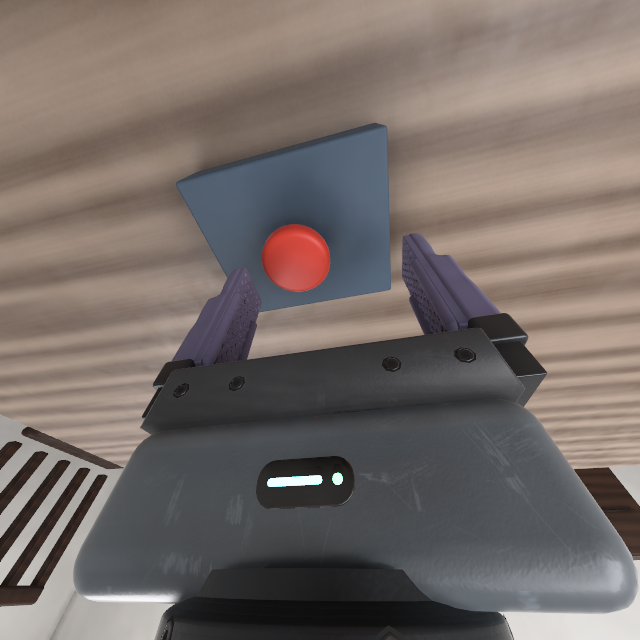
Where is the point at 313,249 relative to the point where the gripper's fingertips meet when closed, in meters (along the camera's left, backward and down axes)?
(0.007, 0.008, -0.012)

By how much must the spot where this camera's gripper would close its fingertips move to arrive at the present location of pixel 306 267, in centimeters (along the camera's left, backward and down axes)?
(1.2, 0.0, -0.3)

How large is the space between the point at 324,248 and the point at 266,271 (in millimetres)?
40

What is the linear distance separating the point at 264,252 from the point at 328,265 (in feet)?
0.133

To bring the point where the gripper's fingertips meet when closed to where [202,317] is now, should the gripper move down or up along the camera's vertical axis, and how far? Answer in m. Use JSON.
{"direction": "down", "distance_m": 0.029}

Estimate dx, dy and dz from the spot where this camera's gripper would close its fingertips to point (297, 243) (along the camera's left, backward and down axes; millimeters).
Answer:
(16, 11, -15)

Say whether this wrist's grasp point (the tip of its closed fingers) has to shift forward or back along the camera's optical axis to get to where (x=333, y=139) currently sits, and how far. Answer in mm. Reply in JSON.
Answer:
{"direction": "back", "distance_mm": 18}

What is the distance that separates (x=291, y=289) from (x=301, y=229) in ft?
0.134

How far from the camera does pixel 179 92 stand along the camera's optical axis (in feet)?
0.473

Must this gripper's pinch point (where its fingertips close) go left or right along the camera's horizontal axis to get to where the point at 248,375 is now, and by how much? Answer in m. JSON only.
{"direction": "left", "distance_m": 0.024}

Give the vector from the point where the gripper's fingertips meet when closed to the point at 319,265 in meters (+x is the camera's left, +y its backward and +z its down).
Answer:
(0.003, 0.001, -0.004)

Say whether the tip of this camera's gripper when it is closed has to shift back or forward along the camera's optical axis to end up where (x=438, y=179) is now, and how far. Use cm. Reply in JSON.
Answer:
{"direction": "forward", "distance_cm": 2.4}

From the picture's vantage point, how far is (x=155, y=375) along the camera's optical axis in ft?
1.118

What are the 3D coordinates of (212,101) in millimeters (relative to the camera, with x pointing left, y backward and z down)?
(67, -147, -136)

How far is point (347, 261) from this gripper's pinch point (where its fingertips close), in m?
0.038

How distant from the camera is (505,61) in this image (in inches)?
5.31

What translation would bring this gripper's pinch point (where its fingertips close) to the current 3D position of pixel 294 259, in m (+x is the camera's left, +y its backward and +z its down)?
(0.019, 0.004, -0.007)

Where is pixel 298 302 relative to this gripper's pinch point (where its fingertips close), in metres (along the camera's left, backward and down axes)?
(0.022, -0.056, 0.015)

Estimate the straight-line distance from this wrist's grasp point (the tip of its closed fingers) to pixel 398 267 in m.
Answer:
0.103

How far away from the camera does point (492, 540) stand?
0.034 meters
